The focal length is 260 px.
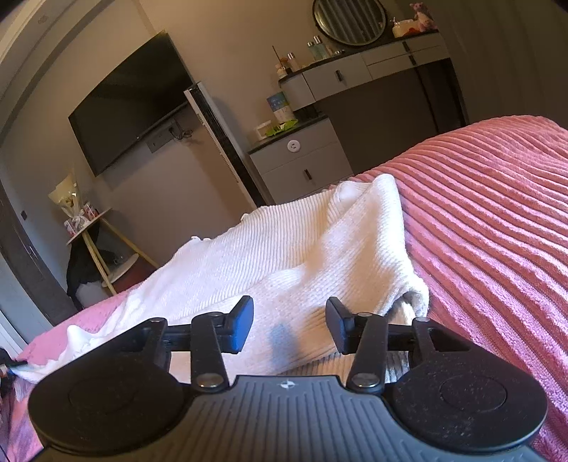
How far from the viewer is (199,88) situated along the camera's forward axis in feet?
3.754

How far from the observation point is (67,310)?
6.618 feet

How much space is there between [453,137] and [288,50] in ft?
4.382

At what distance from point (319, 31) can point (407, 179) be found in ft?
4.649

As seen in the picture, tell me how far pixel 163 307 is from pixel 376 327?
0.871 feet

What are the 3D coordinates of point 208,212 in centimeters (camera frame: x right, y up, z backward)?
(-54.5, 19.0, -175.2)

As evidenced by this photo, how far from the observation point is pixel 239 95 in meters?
1.336

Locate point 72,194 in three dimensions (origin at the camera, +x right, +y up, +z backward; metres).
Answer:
(-1.483, 0.313, -1.354)

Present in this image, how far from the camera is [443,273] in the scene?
142 mm

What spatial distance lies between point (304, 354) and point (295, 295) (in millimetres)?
58

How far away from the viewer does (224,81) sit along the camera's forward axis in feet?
4.246

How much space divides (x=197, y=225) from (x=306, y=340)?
1.786m

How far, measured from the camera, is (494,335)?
93mm

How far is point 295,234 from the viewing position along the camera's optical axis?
274 mm

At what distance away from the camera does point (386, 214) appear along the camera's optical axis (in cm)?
18.8

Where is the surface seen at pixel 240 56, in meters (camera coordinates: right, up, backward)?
(-0.271, 1.039, -1.220)

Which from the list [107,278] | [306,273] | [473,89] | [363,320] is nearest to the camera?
[363,320]

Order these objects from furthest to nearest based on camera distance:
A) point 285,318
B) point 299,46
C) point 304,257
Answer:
point 299,46 > point 304,257 > point 285,318

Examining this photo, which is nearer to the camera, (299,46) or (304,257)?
(304,257)

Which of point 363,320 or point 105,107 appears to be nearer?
point 363,320

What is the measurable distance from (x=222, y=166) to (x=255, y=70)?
63.9 cm

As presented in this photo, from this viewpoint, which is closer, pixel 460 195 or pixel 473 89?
pixel 460 195

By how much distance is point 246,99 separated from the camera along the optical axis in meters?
1.348
